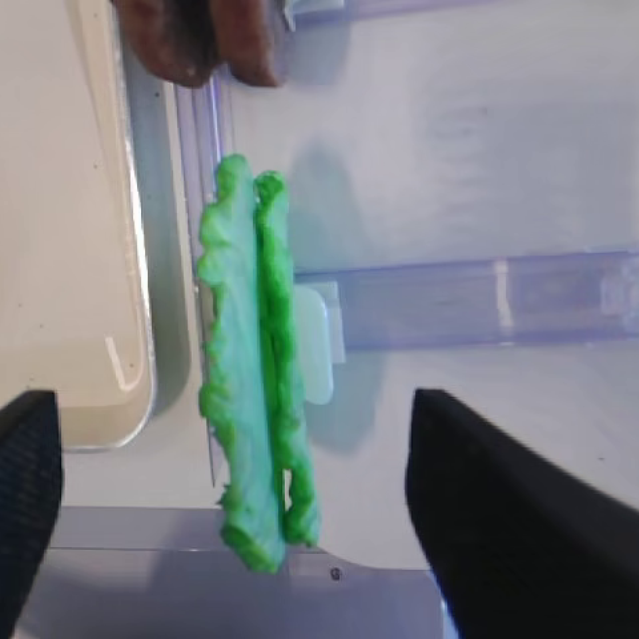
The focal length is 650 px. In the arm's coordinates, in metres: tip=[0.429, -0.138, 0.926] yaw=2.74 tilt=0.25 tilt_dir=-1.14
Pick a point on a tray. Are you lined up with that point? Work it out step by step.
Tray: at (5, 89)
Spot straight below the gripper: (250, 394)
Offset right in the image ≈ -0.122 m
Offset up in the image ≈ 0.078 m
Image right, in the arm's axes = (cos(yaw), sin(yaw)) = (cos(2.74), sin(2.74)) = (-0.920, 0.391)
Image up, in the arm's axes = (-sin(yaw), cos(yaw)) = (-0.391, -0.920)
Move = offset right * image right + offset up * image up = -0.122 * (-0.920, 0.391) + 0.078 * (-0.391, -0.920) = (0.082, -0.119) m
New position = tip + move = (0.429, -0.138) + (0.082, -0.119) = (0.511, -0.257) m
Distance to move = sqrt(0.082^2 + (-0.119)^2) = 0.145 m
Lined up (within 0.02 m)? 0.145 >= 0.02, so no
